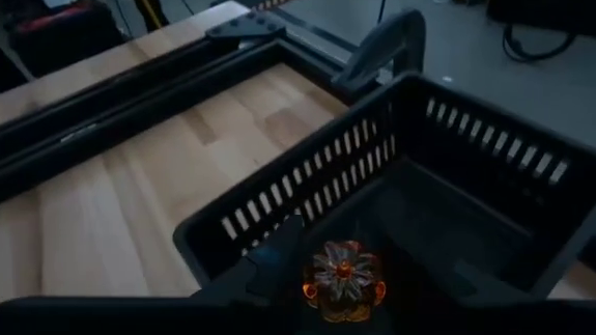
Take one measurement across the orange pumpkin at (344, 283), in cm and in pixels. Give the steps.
Actual size ≈ 2.2 cm
Edges: (342, 241), (346, 322)
Apparent size = √((346 − 342)² + (322 − 241)²) = 81 px
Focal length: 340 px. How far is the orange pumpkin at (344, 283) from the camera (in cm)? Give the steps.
Depth = focal length × actual size / apparent size = 340 × 2.2 / 81 = 9.2 cm
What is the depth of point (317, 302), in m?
0.094
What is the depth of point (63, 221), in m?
0.224
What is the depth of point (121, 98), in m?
0.296
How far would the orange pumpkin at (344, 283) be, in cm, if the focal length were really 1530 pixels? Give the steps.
Depth = focal length × actual size / apparent size = 1530 × 2.2 / 81 = 41.6 cm
